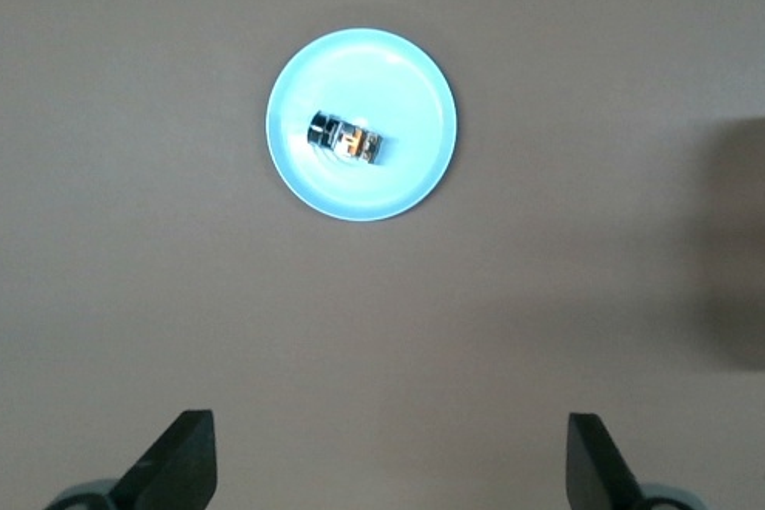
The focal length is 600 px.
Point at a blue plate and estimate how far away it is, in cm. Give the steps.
Location: (363, 74)
Edge pixels: (266, 125), (456, 125)
Size in the image = 456 - 266 = 190 px
Actual size ≈ 18.7 cm
Distance = focal length · actual size / size in the image = 600 · 18.7 / 190 = 59.1 cm
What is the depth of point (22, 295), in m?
0.615
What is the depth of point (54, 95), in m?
0.603
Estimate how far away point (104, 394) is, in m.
0.620
